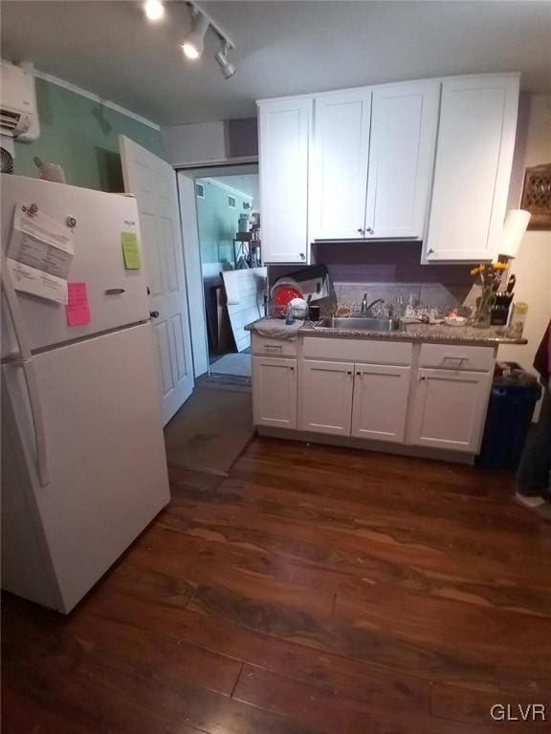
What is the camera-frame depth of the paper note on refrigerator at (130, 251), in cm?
156.6
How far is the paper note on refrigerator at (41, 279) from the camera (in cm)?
114.9
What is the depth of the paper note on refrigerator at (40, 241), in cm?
114.9
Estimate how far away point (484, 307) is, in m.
2.316
